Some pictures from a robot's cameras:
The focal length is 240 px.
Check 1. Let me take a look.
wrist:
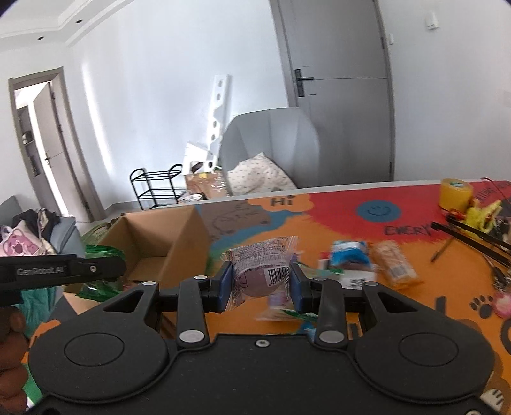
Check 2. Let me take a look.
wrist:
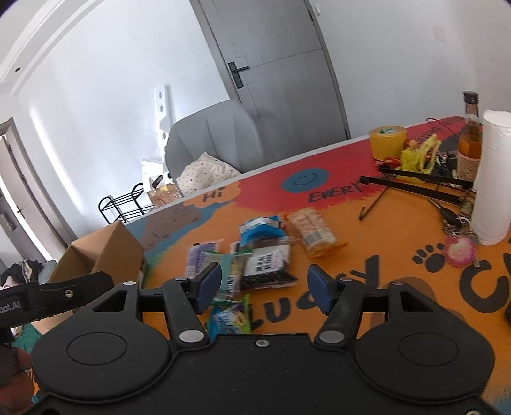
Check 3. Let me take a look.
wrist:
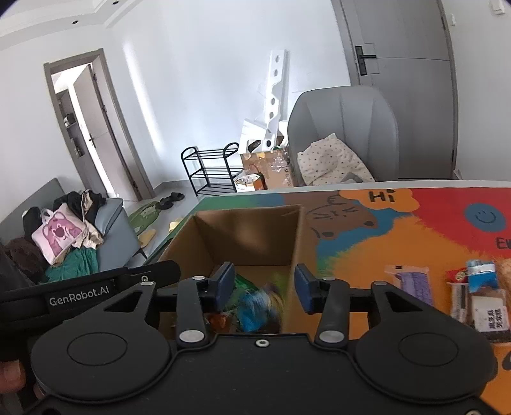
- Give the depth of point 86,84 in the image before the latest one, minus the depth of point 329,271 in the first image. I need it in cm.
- 127 cm
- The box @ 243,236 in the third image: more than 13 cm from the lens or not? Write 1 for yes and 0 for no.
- 1
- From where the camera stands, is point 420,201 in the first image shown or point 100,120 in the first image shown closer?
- Point 420,201 in the first image shown
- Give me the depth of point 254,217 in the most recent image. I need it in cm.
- 30 cm
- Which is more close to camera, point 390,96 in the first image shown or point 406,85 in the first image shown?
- Point 406,85 in the first image shown
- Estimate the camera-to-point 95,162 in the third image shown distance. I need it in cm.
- 294 cm
